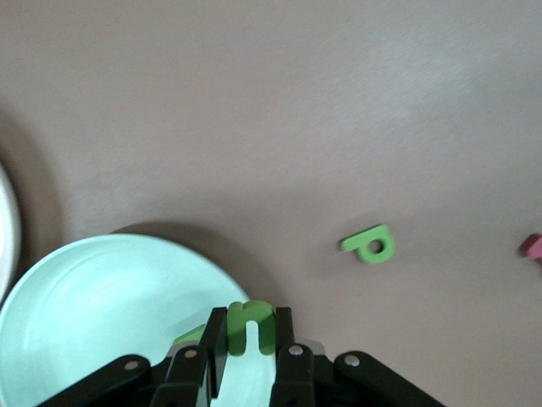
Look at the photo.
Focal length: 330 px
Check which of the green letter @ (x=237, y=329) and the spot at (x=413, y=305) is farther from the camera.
spot at (x=413, y=305)
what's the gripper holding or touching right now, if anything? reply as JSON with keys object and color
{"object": "arch-shaped letter piece, like an n or m", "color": "green"}
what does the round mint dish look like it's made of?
probably plastic
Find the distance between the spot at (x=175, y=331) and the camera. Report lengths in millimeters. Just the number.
242
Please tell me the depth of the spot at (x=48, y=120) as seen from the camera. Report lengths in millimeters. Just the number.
233
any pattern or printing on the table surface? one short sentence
No, it's a plain greyish-beige surface with no obvious pattern or printing.
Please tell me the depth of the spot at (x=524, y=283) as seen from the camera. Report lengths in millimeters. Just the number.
228
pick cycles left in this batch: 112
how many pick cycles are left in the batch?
112 pick cycles
